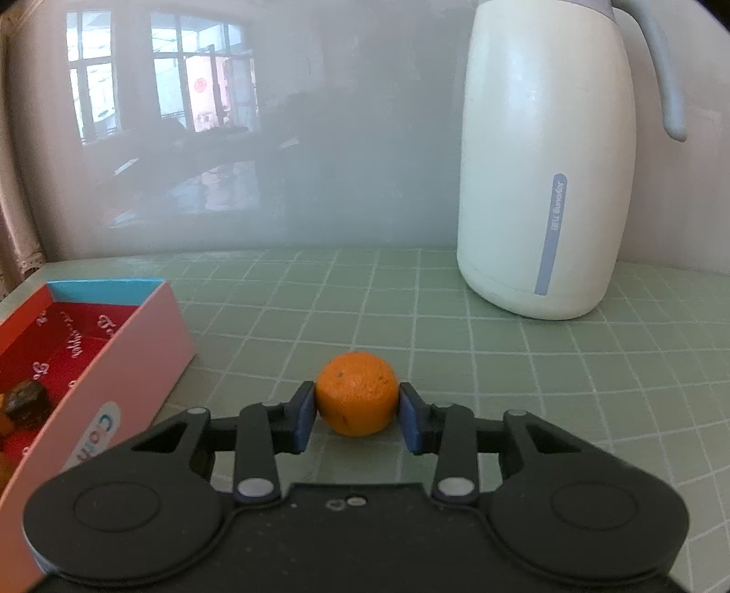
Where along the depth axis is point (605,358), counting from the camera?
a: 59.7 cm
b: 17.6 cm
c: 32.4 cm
b
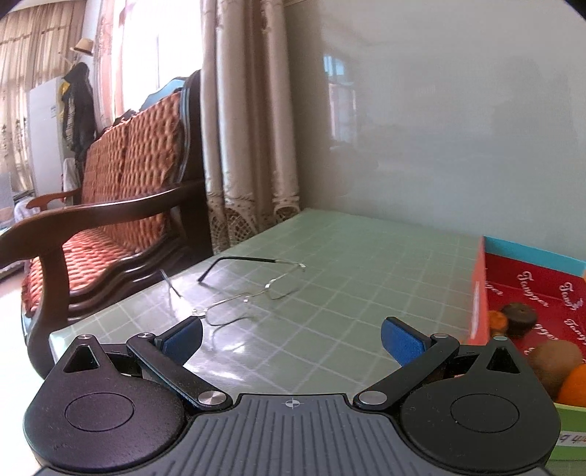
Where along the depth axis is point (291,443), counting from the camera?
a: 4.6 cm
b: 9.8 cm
a
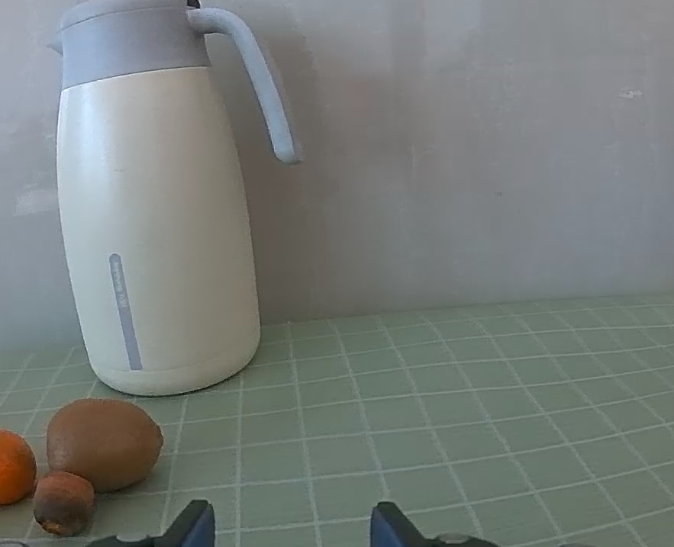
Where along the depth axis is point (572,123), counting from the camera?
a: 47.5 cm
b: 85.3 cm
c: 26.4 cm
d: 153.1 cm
a
